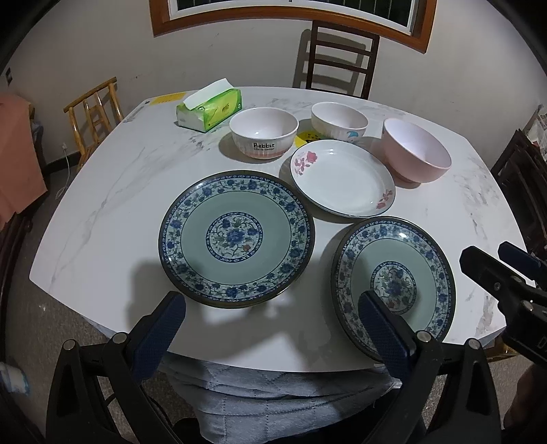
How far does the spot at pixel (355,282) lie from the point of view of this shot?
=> 23.2 cm
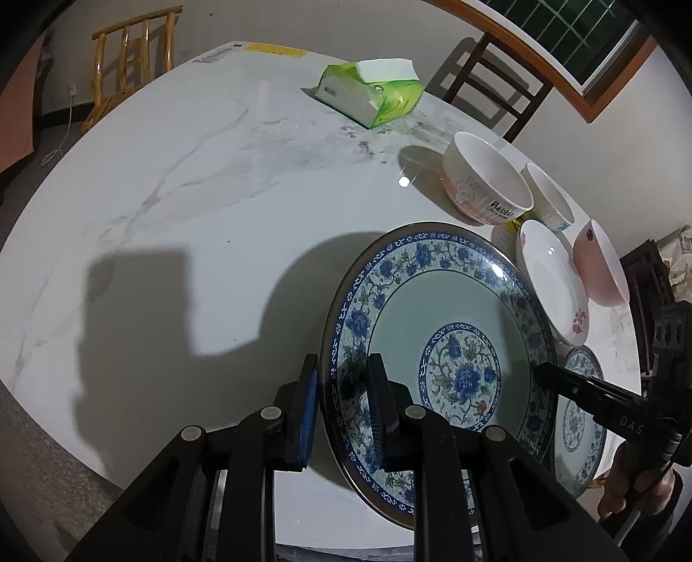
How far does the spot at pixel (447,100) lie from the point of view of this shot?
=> 76.2 cm
